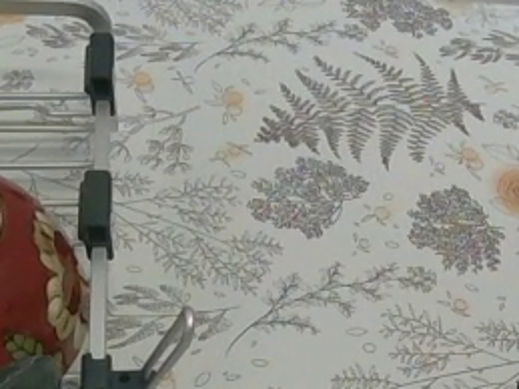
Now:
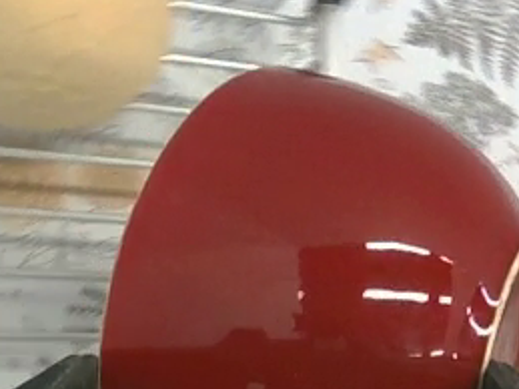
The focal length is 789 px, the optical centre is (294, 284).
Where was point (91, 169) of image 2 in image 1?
out of view
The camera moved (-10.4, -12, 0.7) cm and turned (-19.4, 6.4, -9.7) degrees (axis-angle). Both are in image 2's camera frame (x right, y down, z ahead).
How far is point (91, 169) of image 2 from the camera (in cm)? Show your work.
In image 1: out of view, so can't triangulate
Depth ≈ 34.7 cm
